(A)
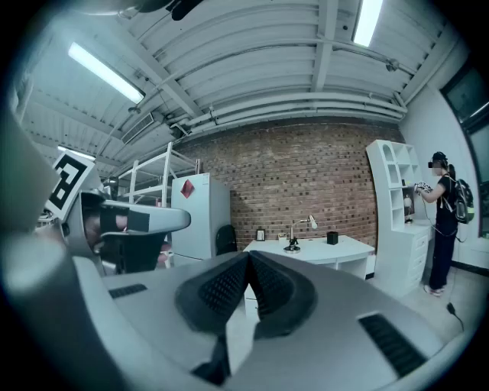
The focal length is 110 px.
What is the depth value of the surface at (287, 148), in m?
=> Approx. 1.55 m.
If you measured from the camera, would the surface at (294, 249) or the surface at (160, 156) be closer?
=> The surface at (294, 249).
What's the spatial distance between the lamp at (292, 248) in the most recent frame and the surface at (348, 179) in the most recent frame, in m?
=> Approx. 1.24 m.
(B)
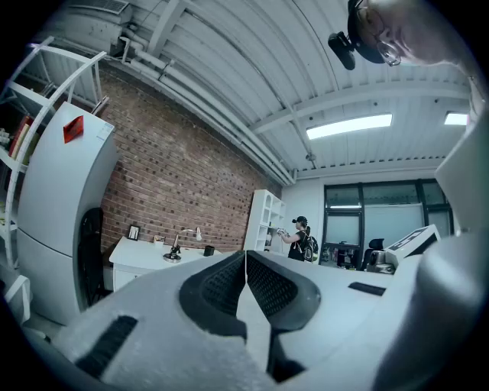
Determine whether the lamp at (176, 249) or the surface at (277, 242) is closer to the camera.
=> The lamp at (176, 249).
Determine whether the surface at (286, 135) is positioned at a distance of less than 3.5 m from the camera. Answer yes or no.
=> Yes.
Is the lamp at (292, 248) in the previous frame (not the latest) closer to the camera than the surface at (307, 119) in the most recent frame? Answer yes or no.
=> Yes.
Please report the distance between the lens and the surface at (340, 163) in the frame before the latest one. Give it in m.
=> Approx. 1.33 m.
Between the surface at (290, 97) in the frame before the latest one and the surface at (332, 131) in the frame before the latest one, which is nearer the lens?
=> The surface at (290, 97) in the frame before the latest one.
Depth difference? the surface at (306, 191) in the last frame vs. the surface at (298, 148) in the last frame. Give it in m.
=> Approx. 0.62 m.
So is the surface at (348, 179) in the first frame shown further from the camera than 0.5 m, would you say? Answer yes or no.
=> Yes.
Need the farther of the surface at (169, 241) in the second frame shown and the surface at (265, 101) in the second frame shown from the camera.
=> The surface at (265, 101) in the second frame shown.
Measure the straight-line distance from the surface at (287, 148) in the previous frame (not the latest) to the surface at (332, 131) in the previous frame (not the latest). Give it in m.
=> Approx. 0.80 m.
